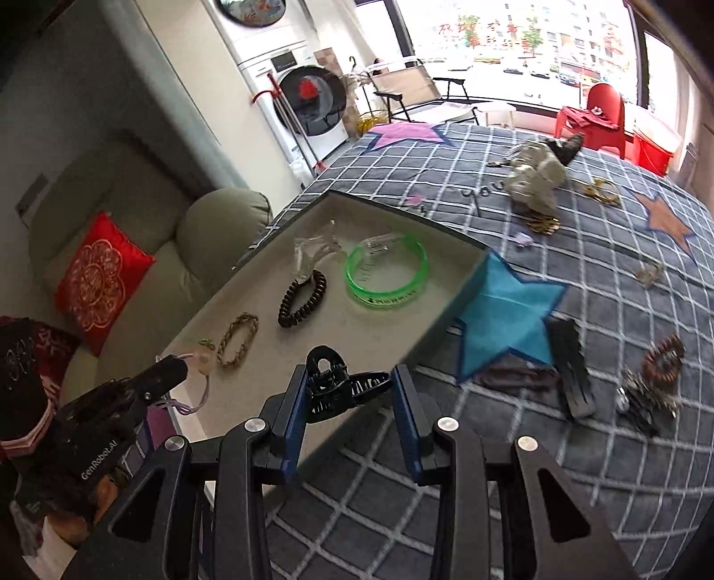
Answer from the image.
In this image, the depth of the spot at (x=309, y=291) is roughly 26.8 cm.
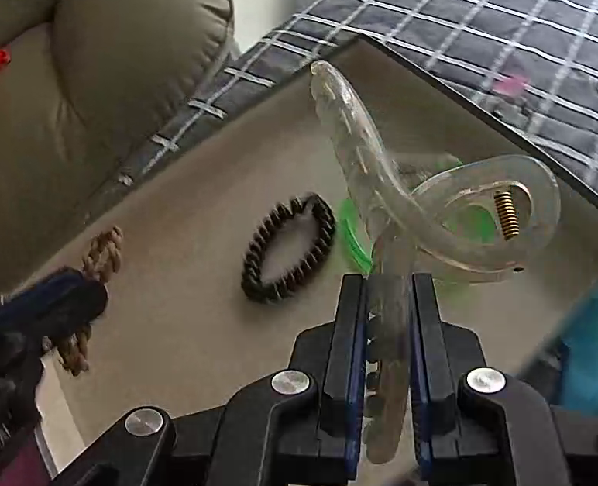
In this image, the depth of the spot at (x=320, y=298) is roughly 24.0 cm.
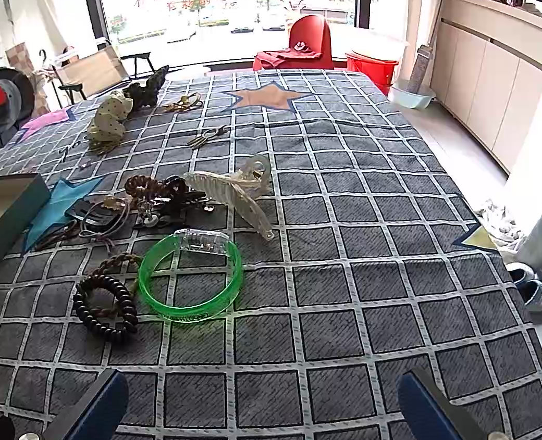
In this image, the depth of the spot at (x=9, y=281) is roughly 23.1 cm.
